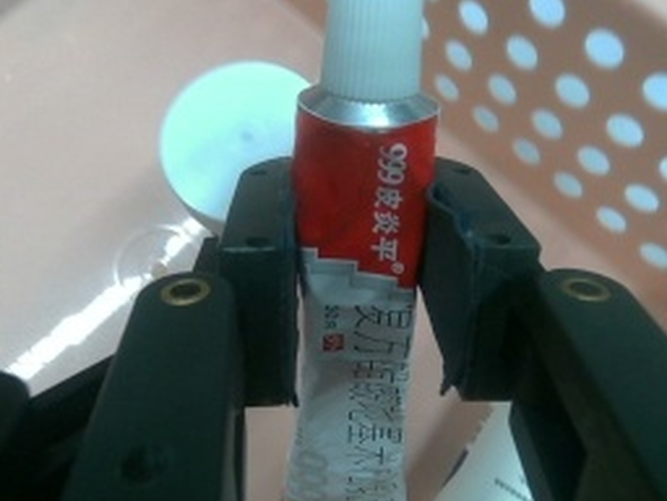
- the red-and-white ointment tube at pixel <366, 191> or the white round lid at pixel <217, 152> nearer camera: the red-and-white ointment tube
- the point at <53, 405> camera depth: 7 cm
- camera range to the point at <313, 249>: 10 cm
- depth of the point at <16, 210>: 18 cm
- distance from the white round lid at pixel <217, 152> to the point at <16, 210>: 9 cm
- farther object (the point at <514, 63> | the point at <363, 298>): the point at <514, 63>
